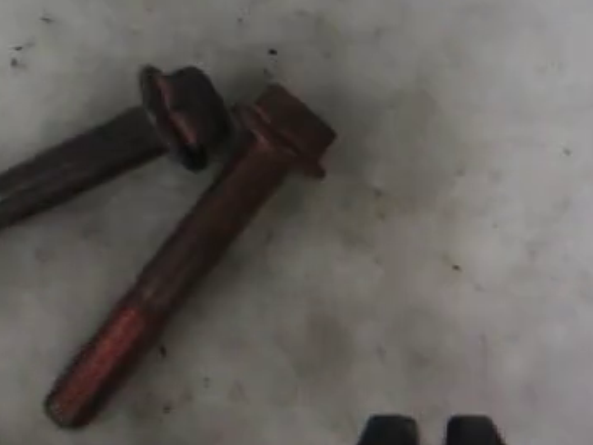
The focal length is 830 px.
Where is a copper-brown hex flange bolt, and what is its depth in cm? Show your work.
Pixel: (289, 138)
Opposite edges: (62, 373), (309, 109)
Size in the image = sqrt((309 - 62)**2 + (373 - 109)**2) = 362 px
Actual size ~ 7.2 cm
Distance = focal length * actual size / size in the image = 830 * 7.2 / 362 = 16.5 cm
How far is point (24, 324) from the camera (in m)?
0.170
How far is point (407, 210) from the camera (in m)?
0.173
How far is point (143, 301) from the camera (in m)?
0.163
